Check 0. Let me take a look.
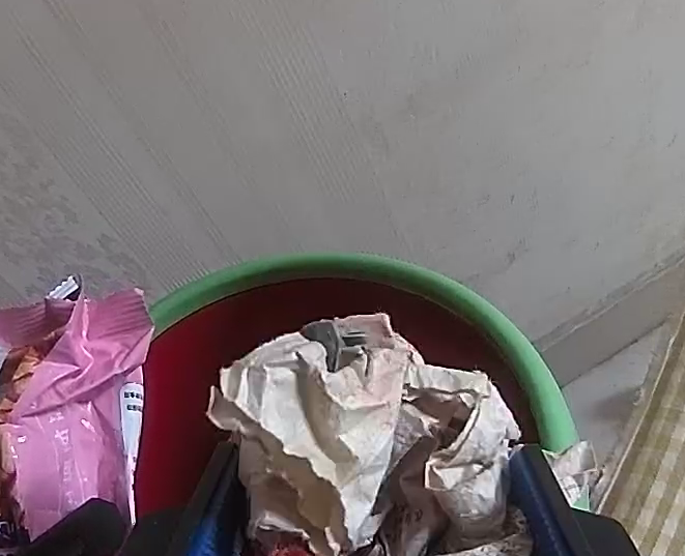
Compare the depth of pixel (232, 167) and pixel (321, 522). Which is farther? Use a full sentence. Given pixel (232, 167) and pixel (321, 522), the farther one from the lens is pixel (232, 167).
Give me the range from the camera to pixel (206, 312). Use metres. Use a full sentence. Pixel (206, 312) appears at a camera distance of 0.318 m.
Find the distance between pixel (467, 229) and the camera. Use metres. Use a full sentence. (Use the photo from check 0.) The picture puts pixel (467, 229) at a depth of 0.522 m.
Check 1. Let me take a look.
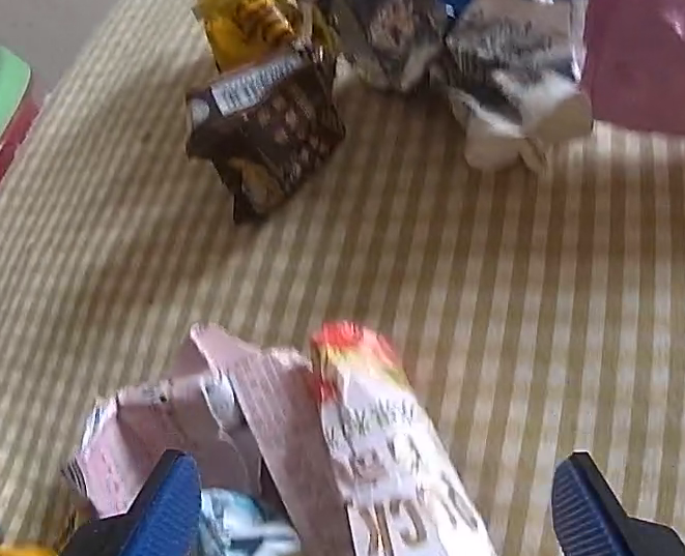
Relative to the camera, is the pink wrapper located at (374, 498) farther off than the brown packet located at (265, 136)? no
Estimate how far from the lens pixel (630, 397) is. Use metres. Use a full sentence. From where the picture was taken, pixel (630, 397) is about 0.168 m away.
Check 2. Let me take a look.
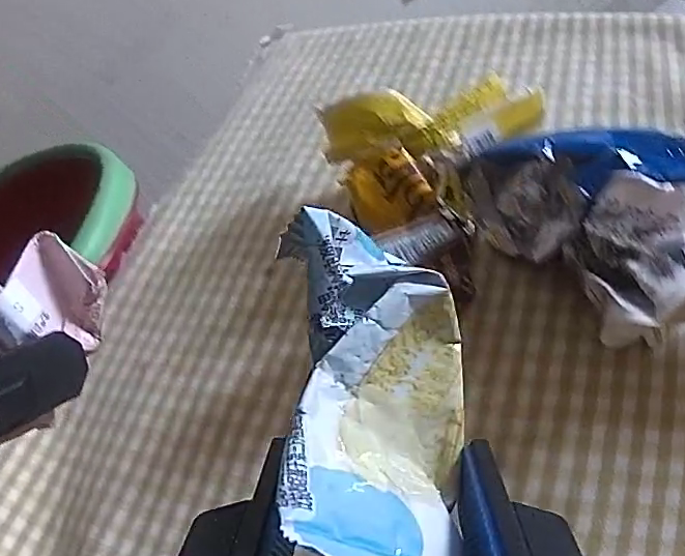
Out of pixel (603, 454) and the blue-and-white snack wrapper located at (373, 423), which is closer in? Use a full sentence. Looking at pixel (603, 454) and the blue-and-white snack wrapper located at (373, 423), the camera sits closer to the blue-and-white snack wrapper located at (373, 423).
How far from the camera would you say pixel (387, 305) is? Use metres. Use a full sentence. Pixel (387, 305) has a depth from the camera of 0.119 m.
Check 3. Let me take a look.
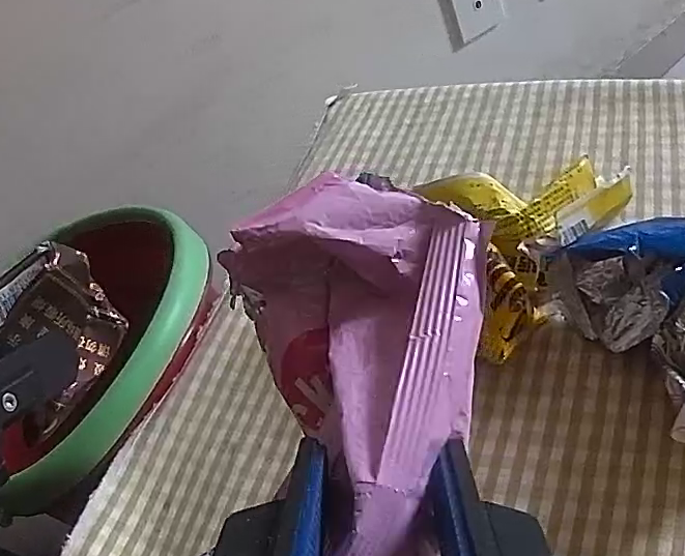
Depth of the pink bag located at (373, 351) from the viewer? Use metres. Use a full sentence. The distance from the camera to the pink bag located at (373, 351) is 0.123 m.
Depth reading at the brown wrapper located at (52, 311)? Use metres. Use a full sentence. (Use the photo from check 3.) The distance from the camera to the brown wrapper located at (52, 311) is 0.195 m.
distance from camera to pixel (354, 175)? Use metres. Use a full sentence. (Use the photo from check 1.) The depth at pixel (354, 175) is 0.244 m.
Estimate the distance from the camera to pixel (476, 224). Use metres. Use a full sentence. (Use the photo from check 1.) Pixel (476, 224) has a depth from the camera of 0.214 m.
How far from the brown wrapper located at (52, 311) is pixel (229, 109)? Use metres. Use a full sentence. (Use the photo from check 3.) distance from pixel (229, 109) to the brown wrapper located at (52, 311) is roughly 0.512 m
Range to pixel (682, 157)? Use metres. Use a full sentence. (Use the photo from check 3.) The camera sees pixel (682, 157) at a depth of 0.332 m.
